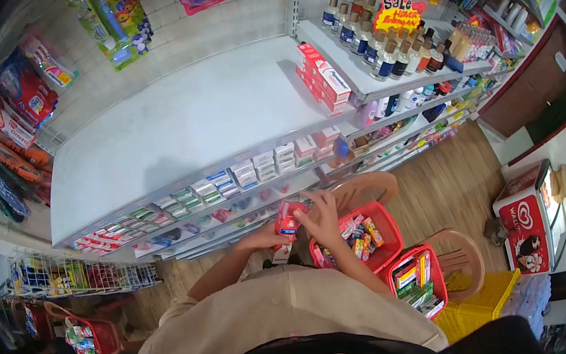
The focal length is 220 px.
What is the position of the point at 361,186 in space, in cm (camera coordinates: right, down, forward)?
(30.2, 3.5, 79.4)

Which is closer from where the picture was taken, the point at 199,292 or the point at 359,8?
the point at 199,292

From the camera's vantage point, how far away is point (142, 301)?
1215 mm

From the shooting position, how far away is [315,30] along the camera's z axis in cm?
48.3

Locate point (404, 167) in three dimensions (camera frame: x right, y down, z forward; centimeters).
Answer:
(103.6, -7.5, 162.6)

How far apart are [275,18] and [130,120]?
0.49 meters

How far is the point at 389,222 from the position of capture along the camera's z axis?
33.88 inches

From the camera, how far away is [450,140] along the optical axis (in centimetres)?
175.3

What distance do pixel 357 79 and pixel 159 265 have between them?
1.67m

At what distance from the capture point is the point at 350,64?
43.3 cm

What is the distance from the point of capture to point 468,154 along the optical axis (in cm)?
164.7

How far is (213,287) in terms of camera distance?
0.41m

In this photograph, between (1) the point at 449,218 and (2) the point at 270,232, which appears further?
(1) the point at 449,218

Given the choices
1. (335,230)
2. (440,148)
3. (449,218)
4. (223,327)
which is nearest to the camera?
(223,327)

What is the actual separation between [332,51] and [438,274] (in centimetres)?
104.4

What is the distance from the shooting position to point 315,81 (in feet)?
1.32

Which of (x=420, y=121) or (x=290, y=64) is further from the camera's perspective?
(x=420, y=121)

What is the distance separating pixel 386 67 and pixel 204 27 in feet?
1.50

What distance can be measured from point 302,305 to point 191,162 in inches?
12.15

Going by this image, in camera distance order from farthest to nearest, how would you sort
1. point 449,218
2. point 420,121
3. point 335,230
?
point 449,218, point 420,121, point 335,230

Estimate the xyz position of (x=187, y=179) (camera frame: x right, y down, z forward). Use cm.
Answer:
(-18.0, 0.5, 37.6)

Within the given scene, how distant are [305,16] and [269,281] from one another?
709mm

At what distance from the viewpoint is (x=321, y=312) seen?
0.786ft
